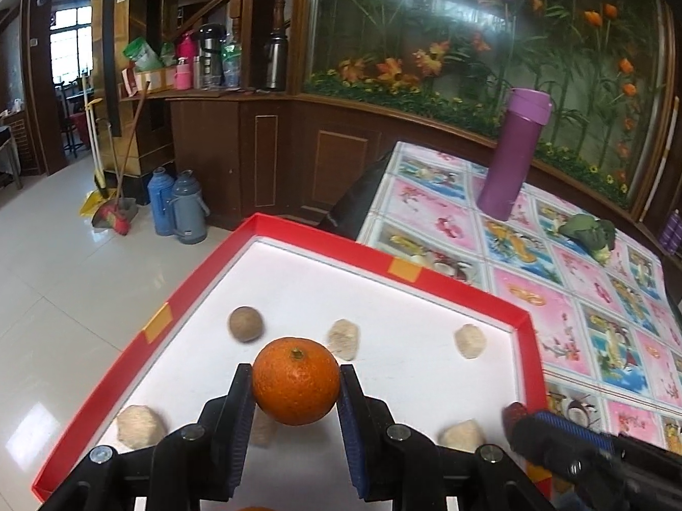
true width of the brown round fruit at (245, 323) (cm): 2.2
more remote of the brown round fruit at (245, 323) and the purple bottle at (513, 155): purple bottle
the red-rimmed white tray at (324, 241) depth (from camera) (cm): 25.9
